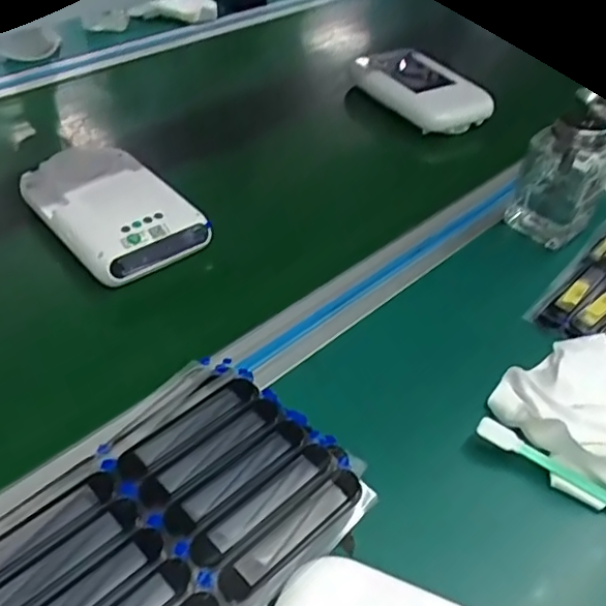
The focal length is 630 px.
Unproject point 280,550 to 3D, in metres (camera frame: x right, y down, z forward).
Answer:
(-0.010, 0.110, 0.278)

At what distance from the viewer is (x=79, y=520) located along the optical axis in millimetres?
281

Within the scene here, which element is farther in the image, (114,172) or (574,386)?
(114,172)

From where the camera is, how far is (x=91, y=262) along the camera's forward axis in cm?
43.4

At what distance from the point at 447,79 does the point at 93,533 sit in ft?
1.742

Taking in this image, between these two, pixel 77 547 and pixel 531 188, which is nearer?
pixel 77 547

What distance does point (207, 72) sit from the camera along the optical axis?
3.077 ft

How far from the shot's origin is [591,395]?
0.371 metres

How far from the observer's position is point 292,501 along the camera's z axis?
292 millimetres

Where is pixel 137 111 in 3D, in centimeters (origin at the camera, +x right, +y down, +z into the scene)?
(-27.5, -31.7, 103.9)

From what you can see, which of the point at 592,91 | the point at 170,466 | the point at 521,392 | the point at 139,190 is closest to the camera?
the point at 170,466

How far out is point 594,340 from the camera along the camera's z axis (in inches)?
15.50

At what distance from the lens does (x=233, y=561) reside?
27.0cm

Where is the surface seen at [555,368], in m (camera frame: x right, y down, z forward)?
(0.155, 0.040, 0.385)

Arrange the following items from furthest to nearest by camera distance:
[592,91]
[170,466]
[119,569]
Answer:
[592,91]
[170,466]
[119,569]

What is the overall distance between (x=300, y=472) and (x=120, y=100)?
35.84 inches

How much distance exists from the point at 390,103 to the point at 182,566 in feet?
1.620

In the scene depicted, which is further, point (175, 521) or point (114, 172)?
point (114, 172)

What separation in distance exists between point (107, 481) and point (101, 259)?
0.185 metres

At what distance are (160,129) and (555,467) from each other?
2.784 ft

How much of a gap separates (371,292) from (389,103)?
0.877 feet

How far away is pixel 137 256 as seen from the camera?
0.442 m

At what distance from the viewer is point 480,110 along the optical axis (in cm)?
60.1
